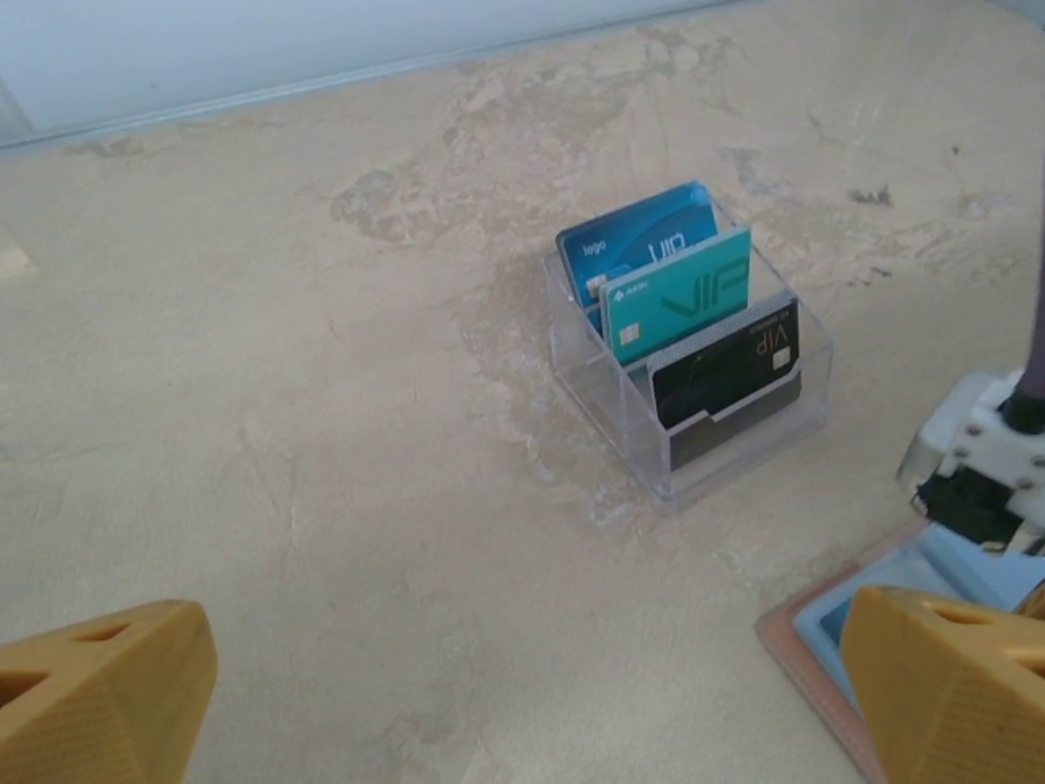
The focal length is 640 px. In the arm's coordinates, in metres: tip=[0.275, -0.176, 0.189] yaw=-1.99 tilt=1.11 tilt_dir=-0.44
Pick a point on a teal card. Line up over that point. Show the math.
Teal card: pixel (658, 302)
Going straight down, the gripper lands at: (503, 772)
Offset right in the picture ≈ 0.069 m
Offset up in the picture ≈ 0.184 m
Picture right, in the arm's axes = (cos(yaw), sin(yaw)) = (cos(-1.99), sin(-1.99)) = (-0.407, -0.913)
Picture up, in the arm's axes = (-sin(yaw), cos(yaw)) = (0.913, -0.407)
Move = offset right · picture right + offset up · picture up = 0.069 · (-0.407, -0.913) + 0.184 · (0.913, -0.407) = (0.140, -0.138) m
New position = tip + move = (0.275, -0.176) + (0.140, -0.138) = (0.415, -0.314) m
Distance to move = √(0.140² + (-0.138)²) = 0.197 m
Lined up already (within 0.02 m)? 0.197 ≥ 0.02, so no
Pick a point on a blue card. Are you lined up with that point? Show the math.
Blue card: pixel (637, 236)
Going straight down, the gripper lands at: (503, 772)
Offset right in the picture ≈ 0.060 m
Offset up in the picture ≈ 0.215 m
Picture right, in the arm's axes = (cos(yaw), sin(yaw)) = (cos(-1.99), sin(-1.99)) = (-0.407, -0.913)
Picture up, in the arm's axes = (-sin(yaw), cos(yaw)) = (0.913, -0.407)
Move = offset right · picture right + offset up · picture up = 0.060 · (-0.407, -0.913) + 0.215 · (0.913, -0.407) = (0.172, -0.142) m
New position = tip + move = (0.275, -0.176) + (0.172, -0.142) = (0.447, -0.318) m
Distance to move = √(0.172² + (-0.142)²) = 0.223 m
Lined up (within 0.02 m)? 0.223 ≥ 0.02, so no
